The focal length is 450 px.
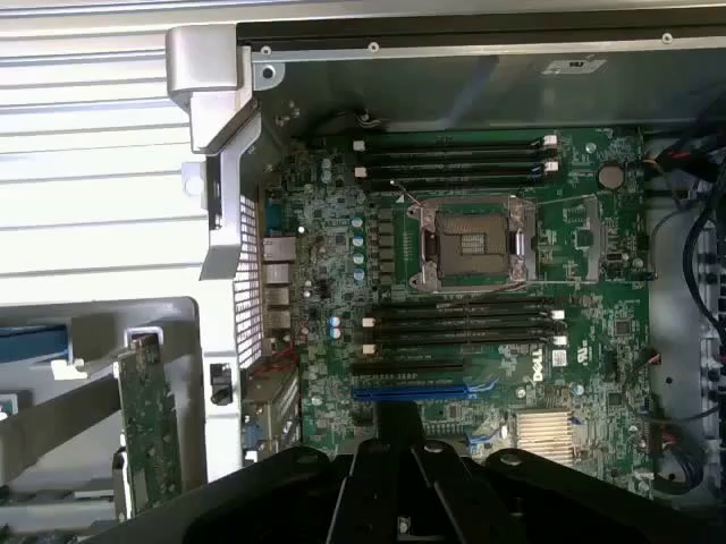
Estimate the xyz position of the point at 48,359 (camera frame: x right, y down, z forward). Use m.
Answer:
(-0.245, 0.065, 0.344)

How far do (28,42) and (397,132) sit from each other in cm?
32.4

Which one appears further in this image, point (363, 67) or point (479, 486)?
point (363, 67)

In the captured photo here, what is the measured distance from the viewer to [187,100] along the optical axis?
220mm

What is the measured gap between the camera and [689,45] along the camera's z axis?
8.36 inches

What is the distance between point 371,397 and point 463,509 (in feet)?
0.917

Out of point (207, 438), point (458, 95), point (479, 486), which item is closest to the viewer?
point (479, 486)

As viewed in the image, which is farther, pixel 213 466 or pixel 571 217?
pixel 571 217

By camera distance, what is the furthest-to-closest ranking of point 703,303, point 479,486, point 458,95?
point 703,303 > point 458,95 > point 479,486

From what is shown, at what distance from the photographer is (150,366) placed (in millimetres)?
329

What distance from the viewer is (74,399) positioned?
0.310 metres

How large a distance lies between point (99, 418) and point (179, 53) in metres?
0.275

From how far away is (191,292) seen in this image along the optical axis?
38.0 cm

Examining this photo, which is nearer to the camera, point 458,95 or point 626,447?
point 458,95

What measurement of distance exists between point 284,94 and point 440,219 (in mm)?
158

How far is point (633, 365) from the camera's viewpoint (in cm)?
35.6

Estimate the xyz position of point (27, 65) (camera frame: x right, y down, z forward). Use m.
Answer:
(-0.286, -0.182, 0.378)

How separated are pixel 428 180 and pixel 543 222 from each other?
9.8 centimetres

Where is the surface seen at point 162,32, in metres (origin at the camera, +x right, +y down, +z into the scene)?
(-0.168, -0.207, 0.372)

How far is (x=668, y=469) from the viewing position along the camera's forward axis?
35.8cm

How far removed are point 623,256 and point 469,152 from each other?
0.147 meters

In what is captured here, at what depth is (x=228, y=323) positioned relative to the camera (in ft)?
0.681

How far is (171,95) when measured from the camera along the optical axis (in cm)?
21.4
